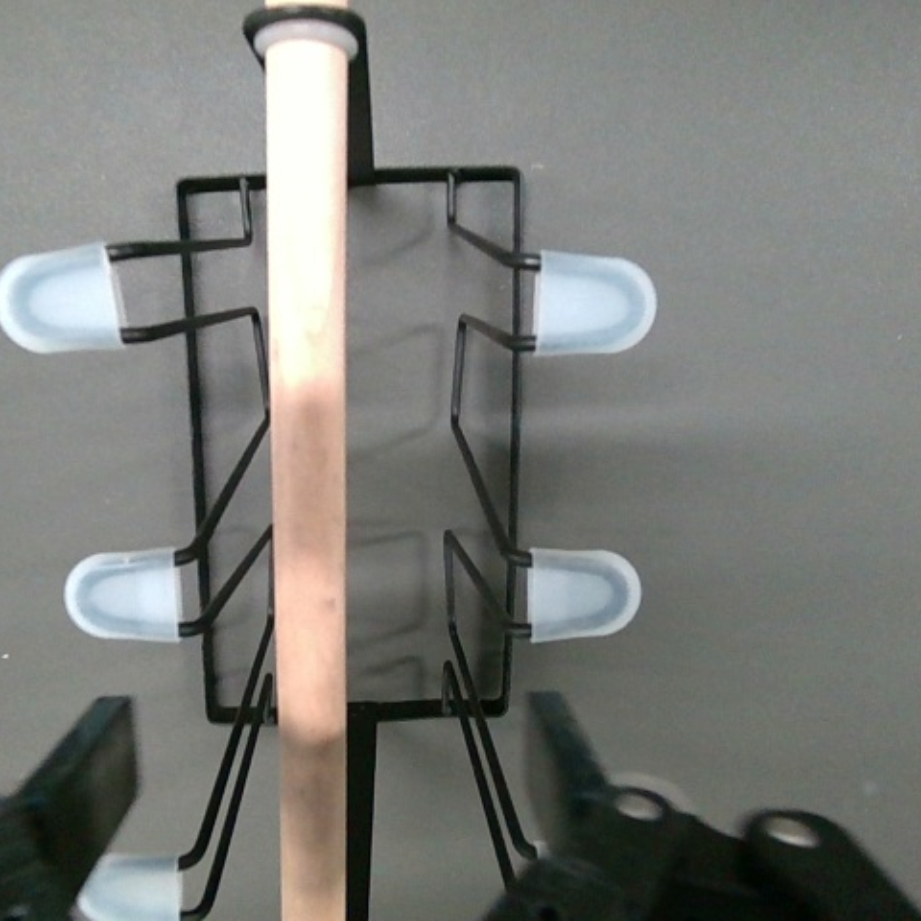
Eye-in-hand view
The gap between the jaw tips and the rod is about 0.08 m.
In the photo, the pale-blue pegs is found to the left of the gripper.
